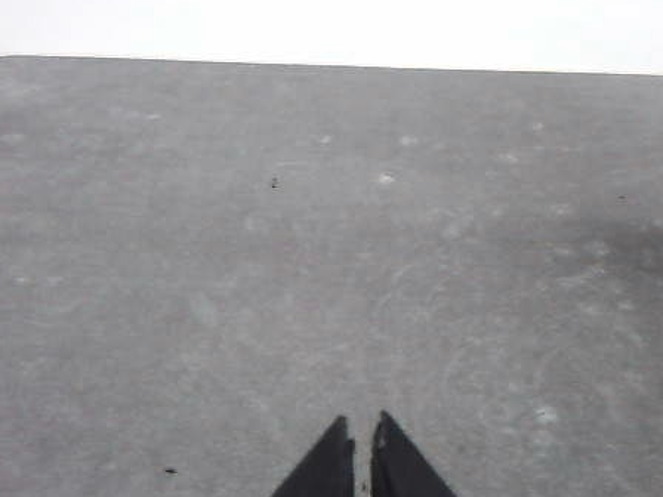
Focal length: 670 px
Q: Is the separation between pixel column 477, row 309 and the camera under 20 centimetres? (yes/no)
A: No.
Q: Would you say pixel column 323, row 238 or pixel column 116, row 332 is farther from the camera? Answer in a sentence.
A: Pixel column 323, row 238 sits farther back.
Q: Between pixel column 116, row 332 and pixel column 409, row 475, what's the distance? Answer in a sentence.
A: I'd say 25.8 centimetres.
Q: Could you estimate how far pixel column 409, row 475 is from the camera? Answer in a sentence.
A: It's about 9.7 centimetres away.
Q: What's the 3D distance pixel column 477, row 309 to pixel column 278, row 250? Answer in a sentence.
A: I'd say 12.1 centimetres.
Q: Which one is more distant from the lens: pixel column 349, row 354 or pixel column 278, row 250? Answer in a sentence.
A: Pixel column 278, row 250 is the farther one.
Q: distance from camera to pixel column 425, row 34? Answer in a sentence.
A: That's 68.0 centimetres.
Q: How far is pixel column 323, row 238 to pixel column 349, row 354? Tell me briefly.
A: Somewhere around 10.8 centimetres.
